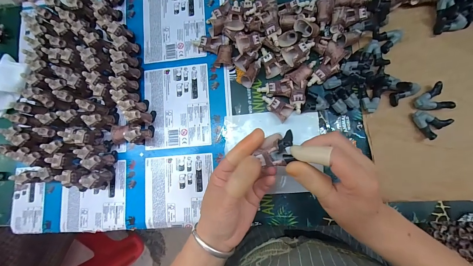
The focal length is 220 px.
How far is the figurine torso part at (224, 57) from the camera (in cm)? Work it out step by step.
Edges: (220, 45), (220, 67)
Actual size ≈ 3.5 cm
Apparent size = 67 - 45 = 22 px
Distance = focal length * actual size / apparent size = 220 * 3.5 / 22 = 35.0 cm
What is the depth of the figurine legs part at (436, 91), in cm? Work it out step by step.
Edges: (413, 104), (443, 85)
Actual size ≈ 5.0 cm
Apparent size = sqrt((443 - 413)^2 + (104 - 85)^2) = 36 px
Distance = focal length * actual size / apparent size = 220 * 5.0 / 36 = 30.6 cm
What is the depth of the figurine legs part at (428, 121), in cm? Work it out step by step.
Edges: (412, 113), (435, 138)
Actual size ≈ 4.7 cm
Apparent size = sqrt((435 - 412)^2 + (138 - 113)^2) = 34 px
Distance = focal length * actual size / apparent size = 220 * 4.7 / 34 = 30.4 cm
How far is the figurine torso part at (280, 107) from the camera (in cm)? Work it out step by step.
Edges: (262, 95), (287, 118)
Actual size ≈ 5.0 cm
Apparent size = sqrt((287 - 262)^2 + (118 - 95)^2) = 34 px
Distance = focal length * actual size / apparent size = 220 * 5.0 / 34 = 32.4 cm
